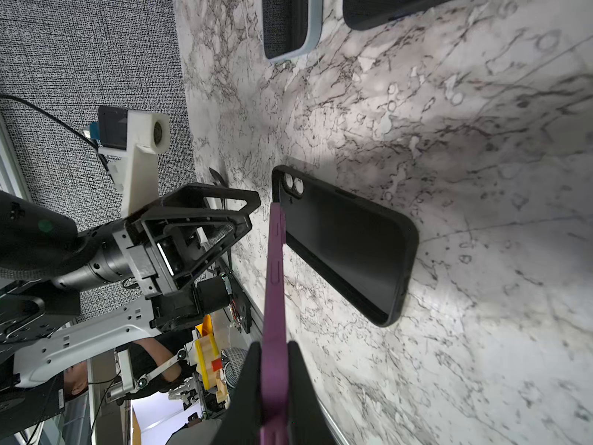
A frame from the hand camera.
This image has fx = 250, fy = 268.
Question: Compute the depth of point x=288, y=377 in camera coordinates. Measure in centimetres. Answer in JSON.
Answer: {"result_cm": 7.4}

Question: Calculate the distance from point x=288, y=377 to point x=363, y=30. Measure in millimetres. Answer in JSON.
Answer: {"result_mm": 161}

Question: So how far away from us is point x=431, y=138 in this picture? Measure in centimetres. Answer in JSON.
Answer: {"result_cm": 12.6}

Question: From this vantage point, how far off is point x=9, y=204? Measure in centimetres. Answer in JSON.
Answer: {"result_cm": 16.2}

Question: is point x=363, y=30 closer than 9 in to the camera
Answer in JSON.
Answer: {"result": true}

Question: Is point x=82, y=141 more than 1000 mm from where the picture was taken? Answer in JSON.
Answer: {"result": false}

